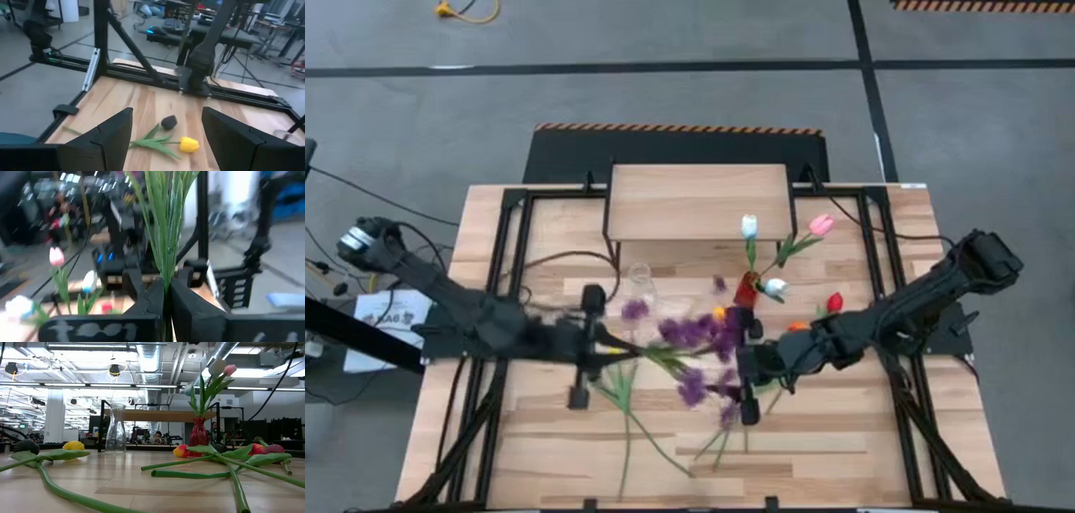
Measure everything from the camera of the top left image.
Question: Should the hand be moved left or right to match up with the dark maroon tulip at x=168, y=122?
Answer: right

Question: How far away along the pointing direction is the dark maroon tulip at x=168, y=122 from the gripper fingertips (cm)?
Answer: 25.2

Question: How far is the yellow tulip at x=189, y=144 laterally from where the fingertips are (cm)? Positive means left.
Answer: -7.3

Question: wrist view, fingers at the yellow tulip at x=189, y=144, up or down?
Answer: down

Question: If the end effector travels 50 centimeters straight along where it's pointed, does it stop short of the yellow tulip at x=189, y=144?
Answer: no

